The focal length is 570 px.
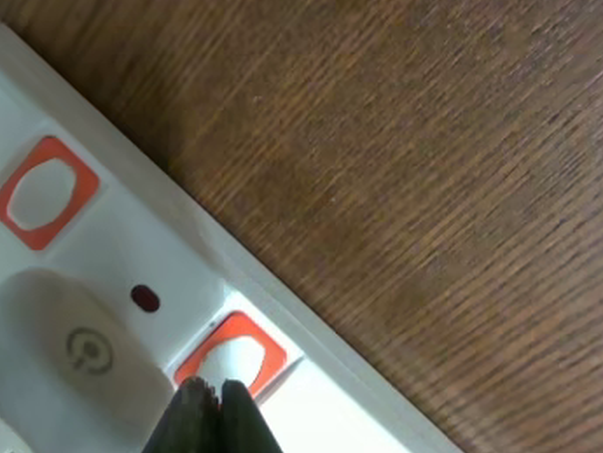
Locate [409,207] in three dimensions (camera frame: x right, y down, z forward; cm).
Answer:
(2.3, -0.4, 12.9)

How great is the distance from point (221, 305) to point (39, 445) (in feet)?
0.145

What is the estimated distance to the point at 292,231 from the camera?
0.136 m

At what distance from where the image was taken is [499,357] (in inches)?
5.43

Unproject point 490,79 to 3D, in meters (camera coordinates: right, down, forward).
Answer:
(0.037, -0.029, 0.117)

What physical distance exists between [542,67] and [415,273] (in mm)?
50

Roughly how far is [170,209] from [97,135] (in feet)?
0.076

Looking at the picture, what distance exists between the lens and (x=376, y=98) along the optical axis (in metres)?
0.122

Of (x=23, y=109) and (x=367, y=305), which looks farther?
(x=367, y=305)

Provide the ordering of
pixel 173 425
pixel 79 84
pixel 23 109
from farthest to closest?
pixel 79 84, pixel 23 109, pixel 173 425

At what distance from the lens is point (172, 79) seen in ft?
0.419

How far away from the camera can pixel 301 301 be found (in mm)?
138

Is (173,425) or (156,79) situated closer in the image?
(173,425)

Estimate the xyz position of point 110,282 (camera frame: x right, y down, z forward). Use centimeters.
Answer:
(-4.1, 1.2, 11.8)

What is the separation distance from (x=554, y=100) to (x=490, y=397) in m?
0.069

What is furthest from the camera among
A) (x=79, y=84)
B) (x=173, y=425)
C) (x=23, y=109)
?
(x=79, y=84)

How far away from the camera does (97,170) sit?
114mm

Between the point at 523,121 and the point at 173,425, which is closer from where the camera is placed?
the point at 173,425

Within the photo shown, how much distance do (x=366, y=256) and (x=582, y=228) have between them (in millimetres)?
44

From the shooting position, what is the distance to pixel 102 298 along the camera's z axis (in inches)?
4.68

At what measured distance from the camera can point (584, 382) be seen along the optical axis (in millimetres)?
136

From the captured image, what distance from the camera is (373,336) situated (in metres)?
0.141

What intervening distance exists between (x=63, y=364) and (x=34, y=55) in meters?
0.073
